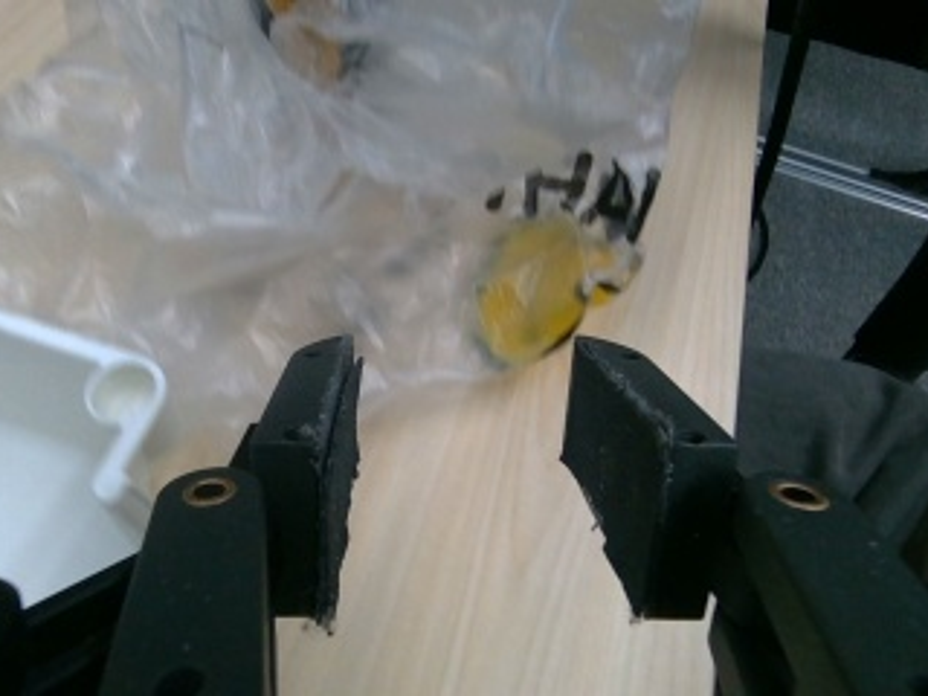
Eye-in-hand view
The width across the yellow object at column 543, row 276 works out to 2.4 in.
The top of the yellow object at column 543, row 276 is 1.0 in above the table.
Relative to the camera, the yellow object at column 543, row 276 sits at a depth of 9.8 in.
